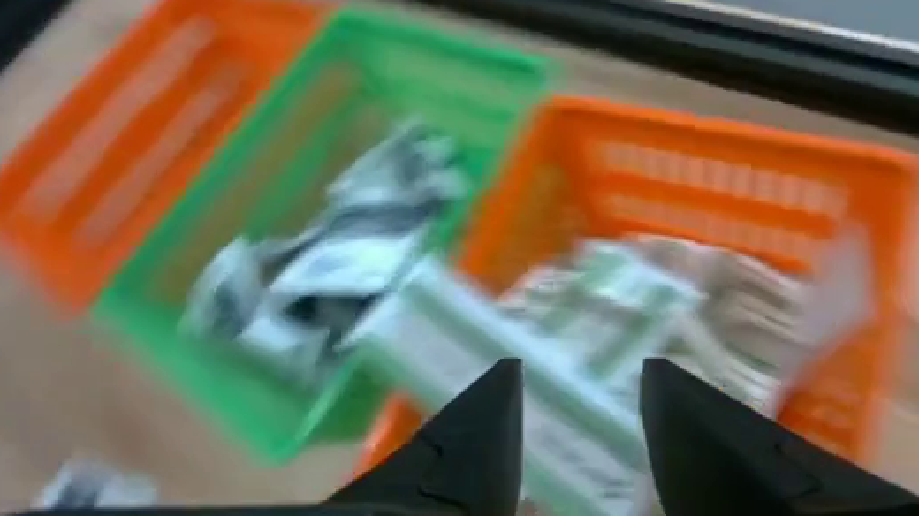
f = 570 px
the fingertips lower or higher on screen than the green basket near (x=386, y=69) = lower
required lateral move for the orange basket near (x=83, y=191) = left
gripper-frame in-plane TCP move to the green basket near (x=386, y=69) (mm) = left by 75, up by 54
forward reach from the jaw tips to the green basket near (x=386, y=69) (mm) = 166
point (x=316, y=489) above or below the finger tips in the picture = below
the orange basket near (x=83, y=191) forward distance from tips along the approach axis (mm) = 179
